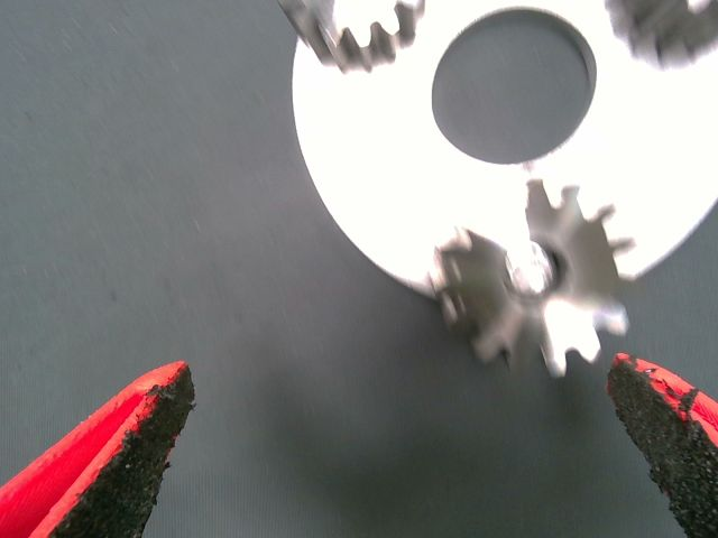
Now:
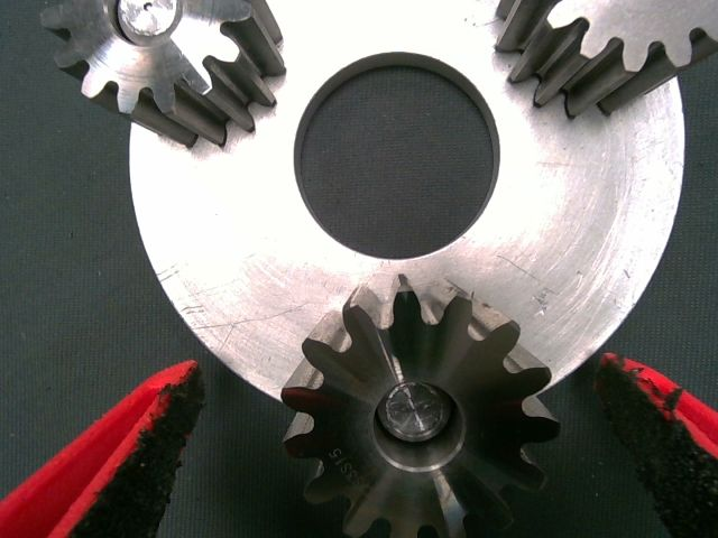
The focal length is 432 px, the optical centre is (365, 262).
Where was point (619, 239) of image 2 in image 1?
[692, 154]
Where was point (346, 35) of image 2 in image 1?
out of view
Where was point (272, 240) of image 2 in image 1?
[411, 151]
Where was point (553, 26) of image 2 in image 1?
out of view
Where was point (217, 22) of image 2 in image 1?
out of view
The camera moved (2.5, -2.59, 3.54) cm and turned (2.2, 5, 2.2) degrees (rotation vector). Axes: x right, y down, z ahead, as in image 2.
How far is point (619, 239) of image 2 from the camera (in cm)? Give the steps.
Match in image 1: (692, 154)
Lens distortion: small
Corrected for the turn = (692, 154) rotated by (-2.2, -5, -2.2) degrees = (630, 166)
Shift in y = 166 − 239 = -73 px
Pixels from centre = 166 − 262 = -96 px
Depth = (focal length × move down − pixels from centre × move ahead) ÷ shift = (432 × (-2.59) − (-96) × 3.54) ÷ (-73) = (-1118.88 − (-339.84)) ÷ (-73) = -779.04 ÷ (-73) = 10.7 cm
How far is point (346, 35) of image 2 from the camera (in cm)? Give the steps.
Match in image 1: out of view, so can't triangulate
Depth ≈ 10.6 cm
